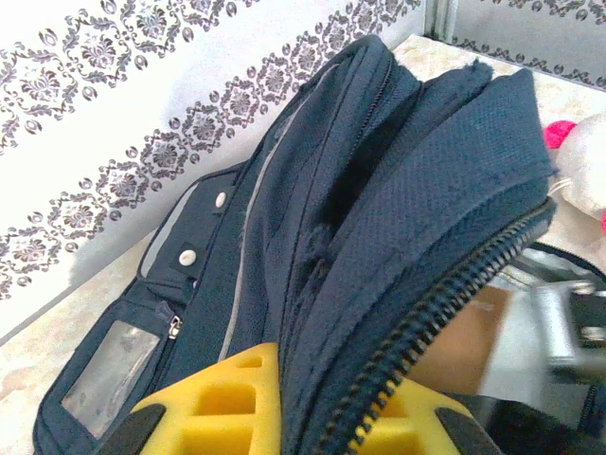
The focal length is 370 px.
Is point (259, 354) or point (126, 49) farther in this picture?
point (126, 49)

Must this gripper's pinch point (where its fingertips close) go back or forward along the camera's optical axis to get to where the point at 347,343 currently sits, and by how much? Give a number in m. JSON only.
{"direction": "back", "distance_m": 0.031}

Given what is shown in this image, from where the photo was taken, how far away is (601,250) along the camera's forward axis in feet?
1.155

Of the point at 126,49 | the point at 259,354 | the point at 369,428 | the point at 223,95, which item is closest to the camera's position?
the point at 369,428

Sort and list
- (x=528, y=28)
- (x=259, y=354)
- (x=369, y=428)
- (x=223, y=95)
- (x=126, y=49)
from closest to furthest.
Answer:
(x=369, y=428) → (x=259, y=354) → (x=126, y=49) → (x=223, y=95) → (x=528, y=28)

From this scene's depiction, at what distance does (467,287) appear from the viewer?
0.199 ft

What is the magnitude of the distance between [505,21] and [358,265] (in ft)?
2.232

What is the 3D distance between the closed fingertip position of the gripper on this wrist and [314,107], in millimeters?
104

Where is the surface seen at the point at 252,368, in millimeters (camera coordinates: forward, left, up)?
(79, 9, -29)

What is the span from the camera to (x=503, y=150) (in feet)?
0.222

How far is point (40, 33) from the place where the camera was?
0.313 meters

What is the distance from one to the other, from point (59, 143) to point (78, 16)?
11.8 centimetres

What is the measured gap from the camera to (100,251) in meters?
0.458

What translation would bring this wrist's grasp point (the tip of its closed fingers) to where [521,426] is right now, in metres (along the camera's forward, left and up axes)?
(0.056, -0.091, -0.045)

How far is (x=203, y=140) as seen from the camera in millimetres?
475

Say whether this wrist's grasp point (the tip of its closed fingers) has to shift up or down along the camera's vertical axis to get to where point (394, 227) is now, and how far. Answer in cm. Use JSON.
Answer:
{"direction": "up", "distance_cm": 3.5}

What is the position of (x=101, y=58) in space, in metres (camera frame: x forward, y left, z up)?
(0.352, 0.186, 0.165)

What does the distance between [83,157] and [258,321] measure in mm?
340

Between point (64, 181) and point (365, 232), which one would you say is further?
point (64, 181)

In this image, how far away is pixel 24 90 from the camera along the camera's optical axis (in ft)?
1.067

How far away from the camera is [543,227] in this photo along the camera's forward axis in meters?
0.067

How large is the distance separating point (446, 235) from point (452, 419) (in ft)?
0.099

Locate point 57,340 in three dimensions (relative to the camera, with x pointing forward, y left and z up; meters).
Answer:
(0.410, 0.266, -0.122)

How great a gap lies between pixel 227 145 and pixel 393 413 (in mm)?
475

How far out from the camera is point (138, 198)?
456 millimetres

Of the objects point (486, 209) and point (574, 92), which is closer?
point (486, 209)

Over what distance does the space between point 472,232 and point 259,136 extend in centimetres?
49.3
